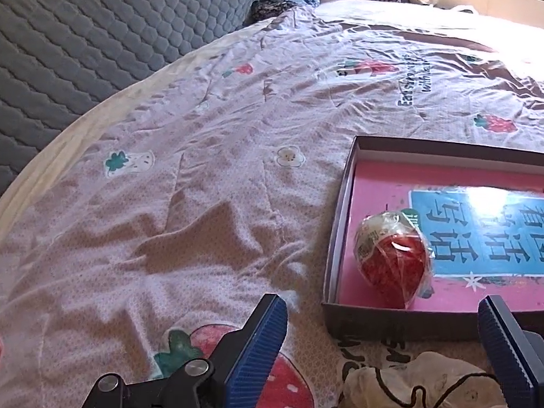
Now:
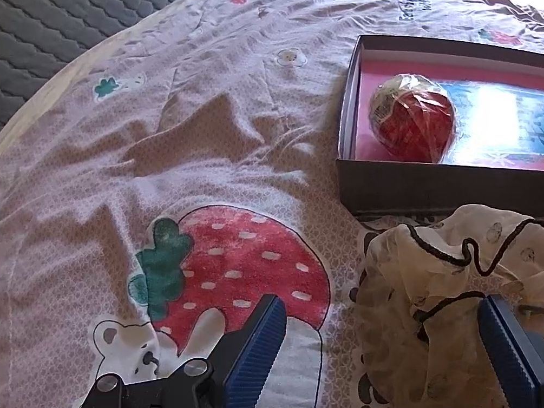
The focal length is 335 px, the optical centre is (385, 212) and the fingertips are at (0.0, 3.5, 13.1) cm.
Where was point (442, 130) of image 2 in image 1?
[415, 274]
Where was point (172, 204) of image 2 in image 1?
[183, 316]
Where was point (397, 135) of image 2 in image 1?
[375, 277]
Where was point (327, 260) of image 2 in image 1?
[312, 383]
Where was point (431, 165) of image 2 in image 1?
[400, 311]
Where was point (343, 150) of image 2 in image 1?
[328, 290]
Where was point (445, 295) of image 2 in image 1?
out of view
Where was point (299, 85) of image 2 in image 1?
[296, 190]
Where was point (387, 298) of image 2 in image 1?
out of view
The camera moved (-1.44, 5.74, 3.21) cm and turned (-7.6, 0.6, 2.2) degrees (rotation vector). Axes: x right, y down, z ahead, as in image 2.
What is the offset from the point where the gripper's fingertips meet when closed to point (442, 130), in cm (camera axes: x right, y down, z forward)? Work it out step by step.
Match in image 1: (415, 274)
Lens distortion: small
Corrected for the turn = (415, 274) rotated by (7.6, -0.6, -2.2) degrees = (413, 228)
Parallax in y = 228 - 130 = 98 px
Pixels from centre = 228 - 212 = 16 px
Depth = (focal length * move down - pixels from centre * move ahead) / parallax = (335 * 5.74 - 16 * 3.21) / 98 = (1922.9 - 51.36) / 98 = 1871.54 / 98 = 19.1 cm
Right of the camera = (x - centre x) * depth / focal length = (442 - 385) * 19.1 / 335 = 3.2 cm
Down from the camera = (y - centre y) * depth / focal length = (130 - 212) * 19.1 / 335 = -4.7 cm
From the fingertips = (right, down, depth) - fingertips = (3.2, -4.7, 19.1) - (0.0, 3.5, 13.1) = (3.2, -8.2, 6.0) cm
Would closing now pinch that exact spot? no
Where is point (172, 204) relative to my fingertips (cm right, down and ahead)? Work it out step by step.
Match in image 1: (183, 316)
Lens distortion: too large to triangulate
Estimated depth ≈ 17.4 cm
Right of the camera ≈ -12.9 cm
Down from the camera ≈ -0.5 cm
From the fingertips = (right, down, depth) - fingertips = (-12.9, -0.5, 17.4) - (0.0, 3.5, 13.1) = (-12.9, -4.0, 4.3) cm
Would closing now pinch that exact spot? no
